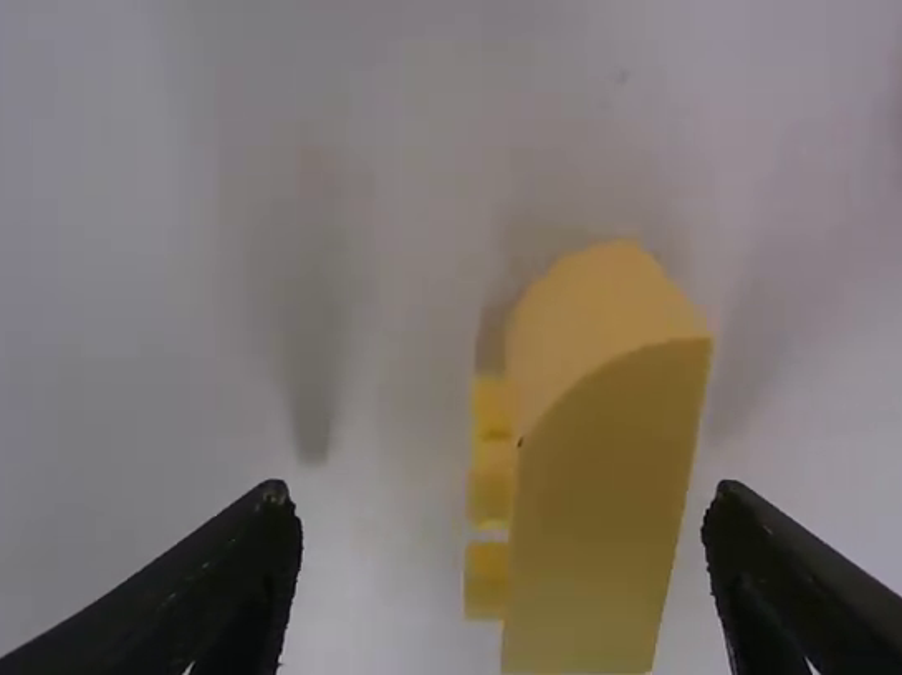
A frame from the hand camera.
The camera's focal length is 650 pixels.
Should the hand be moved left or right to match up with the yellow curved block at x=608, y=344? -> right
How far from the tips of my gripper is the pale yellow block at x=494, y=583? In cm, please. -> 1.5
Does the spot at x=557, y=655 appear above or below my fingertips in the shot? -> below
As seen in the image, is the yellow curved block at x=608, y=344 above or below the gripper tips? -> above
